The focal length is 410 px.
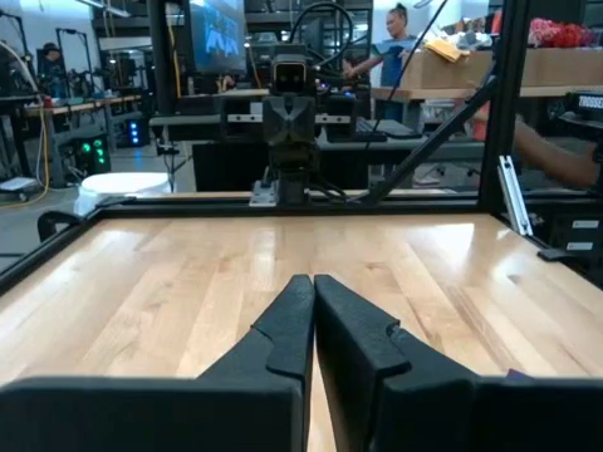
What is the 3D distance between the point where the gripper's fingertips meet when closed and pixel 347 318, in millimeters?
29

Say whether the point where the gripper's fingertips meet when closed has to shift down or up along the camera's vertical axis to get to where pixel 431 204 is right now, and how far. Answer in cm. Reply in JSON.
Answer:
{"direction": "up", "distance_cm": 6.0}

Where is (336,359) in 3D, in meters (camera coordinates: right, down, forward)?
(0.007, 0.029, 0.088)

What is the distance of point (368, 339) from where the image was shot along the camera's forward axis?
0.072 metres

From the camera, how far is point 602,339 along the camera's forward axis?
1.295 ft

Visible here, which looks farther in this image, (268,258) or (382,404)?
(268,258)

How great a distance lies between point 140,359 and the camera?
0.369 meters

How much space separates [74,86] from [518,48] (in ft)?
15.301

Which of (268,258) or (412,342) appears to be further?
(268,258)

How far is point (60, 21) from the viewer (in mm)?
4173

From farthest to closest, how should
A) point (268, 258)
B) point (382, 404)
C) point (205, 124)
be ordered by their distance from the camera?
point (205, 124)
point (268, 258)
point (382, 404)

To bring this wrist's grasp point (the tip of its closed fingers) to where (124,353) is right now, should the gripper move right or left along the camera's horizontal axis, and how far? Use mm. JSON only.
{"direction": "left", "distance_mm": 172}

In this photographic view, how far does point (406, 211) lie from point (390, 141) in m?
0.468

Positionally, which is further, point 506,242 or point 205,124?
point 205,124

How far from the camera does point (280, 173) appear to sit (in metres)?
0.751

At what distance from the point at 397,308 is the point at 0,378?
1.285 feet

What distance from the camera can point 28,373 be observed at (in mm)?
349

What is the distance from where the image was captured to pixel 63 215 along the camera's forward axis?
2.241ft

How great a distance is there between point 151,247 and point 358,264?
1.043 feet

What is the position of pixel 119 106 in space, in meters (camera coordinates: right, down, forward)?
(-2.178, -1.437, 4.746)

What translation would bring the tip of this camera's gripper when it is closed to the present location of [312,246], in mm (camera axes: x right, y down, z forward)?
(12, 11, 507)

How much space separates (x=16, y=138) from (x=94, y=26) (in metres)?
1.633

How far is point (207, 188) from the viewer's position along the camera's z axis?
4.650 feet

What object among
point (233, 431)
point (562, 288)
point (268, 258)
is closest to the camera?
point (233, 431)

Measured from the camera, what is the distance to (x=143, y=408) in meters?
0.034

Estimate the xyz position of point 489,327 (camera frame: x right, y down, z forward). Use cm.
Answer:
(18.7, 10.1, 41.6)

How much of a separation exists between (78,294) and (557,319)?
21.23 inches
